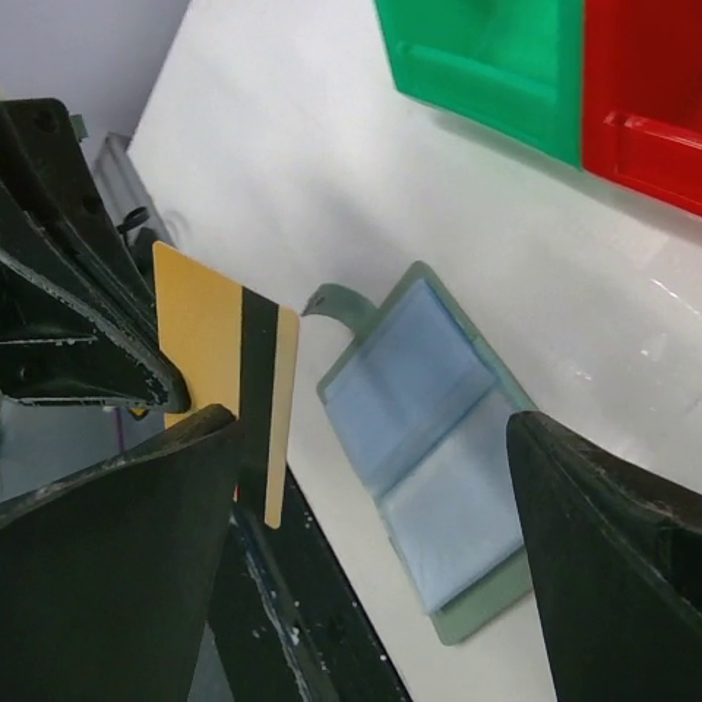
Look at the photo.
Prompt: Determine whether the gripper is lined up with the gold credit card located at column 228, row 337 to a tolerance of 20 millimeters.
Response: no

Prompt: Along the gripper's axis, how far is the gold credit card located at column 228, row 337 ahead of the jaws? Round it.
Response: 0.02 meters

